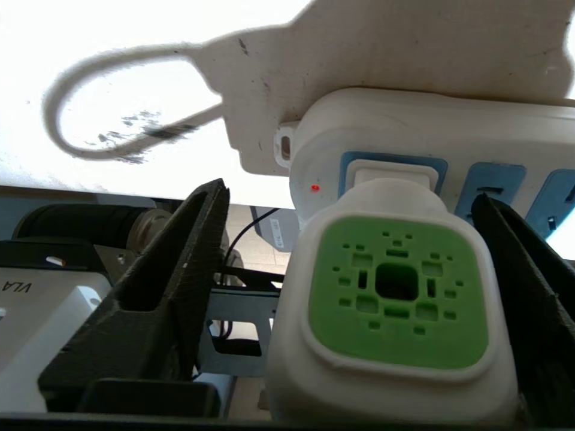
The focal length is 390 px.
What's the distance between pixel (29, 360) and the strip at (472, 128)?
1) 208 mm
2) 396 mm
Answer:
2
Depth check: which is nearer the camera, pixel (251, 111) or pixel (436, 122)?
1) pixel (436, 122)
2) pixel (251, 111)
Answer:
1
Which one is closer to the lens, pixel (244, 301) or the strip at (472, 128), in this image?
1) the strip at (472, 128)
2) pixel (244, 301)
Answer:
1
Looking at this photo, what's the depth of pixel (10, 287)?
1) 188 mm
2) 398 mm
Answer:
2
which is nearer, pixel (29, 360) or pixel (341, 134)
1) pixel (341, 134)
2) pixel (29, 360)
Answer:
1
Looking at this photo, what's the depth of pixel (50, 279)?
1) 696 mm
2) 403 mm
3) 1202 mm
Answer:
2
How far apart, point to point, are pixel (436, 122) and pixel (244, 301)?
1) 182 mm
2) 284 mm
Answer:
2
Please compute the straight-line distance between pixel (341, 134) and pixel (251, 111).
1) 43 mm
2) 22 mm
Answer:
1
